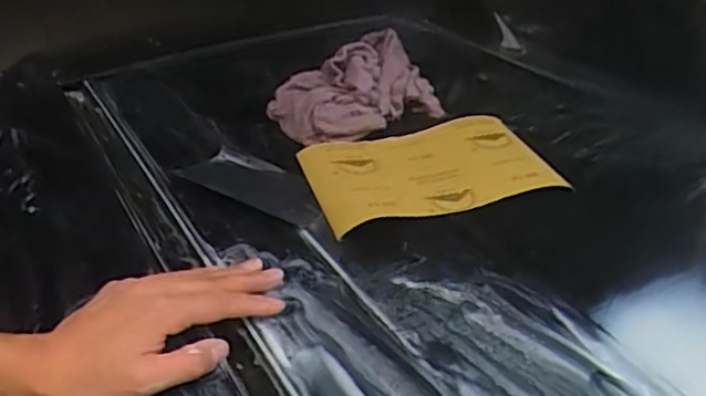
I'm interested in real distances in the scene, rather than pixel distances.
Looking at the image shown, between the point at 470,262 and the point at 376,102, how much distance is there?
0.235 metres

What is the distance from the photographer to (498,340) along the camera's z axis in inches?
17.23

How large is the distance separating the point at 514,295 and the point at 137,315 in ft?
0.860

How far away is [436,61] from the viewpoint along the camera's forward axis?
757mm

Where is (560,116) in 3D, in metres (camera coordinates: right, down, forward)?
(0.226, -0.088, 0.701)

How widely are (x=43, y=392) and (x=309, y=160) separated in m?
0.316

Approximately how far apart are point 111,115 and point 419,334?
500 mm

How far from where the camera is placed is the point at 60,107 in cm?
81.3

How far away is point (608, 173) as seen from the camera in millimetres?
602

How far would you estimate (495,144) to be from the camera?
2.055 ft

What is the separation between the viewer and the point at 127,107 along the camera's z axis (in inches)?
30.83

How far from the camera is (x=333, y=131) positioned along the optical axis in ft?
2.189

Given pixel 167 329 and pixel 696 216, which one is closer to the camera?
pixel 167 329

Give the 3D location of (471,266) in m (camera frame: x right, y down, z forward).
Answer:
(0.093, 0.053, 0.506)

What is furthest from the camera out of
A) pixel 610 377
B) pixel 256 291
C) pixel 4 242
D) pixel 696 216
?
pixel 4 242

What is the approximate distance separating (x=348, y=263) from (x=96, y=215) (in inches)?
10.30

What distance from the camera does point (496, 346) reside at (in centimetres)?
43.4

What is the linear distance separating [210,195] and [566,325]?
1.048ft

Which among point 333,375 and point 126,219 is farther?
point 126,219

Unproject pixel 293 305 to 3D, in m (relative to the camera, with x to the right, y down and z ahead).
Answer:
(-0.043, 0.078, 0.467)

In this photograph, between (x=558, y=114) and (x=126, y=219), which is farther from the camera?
(x=558, y=114)

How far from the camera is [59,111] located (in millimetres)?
810

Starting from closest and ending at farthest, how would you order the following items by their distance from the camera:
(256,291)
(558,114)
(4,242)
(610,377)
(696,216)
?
(610,377)
(256,291)
(696,216)
(4,242)
(558,114)
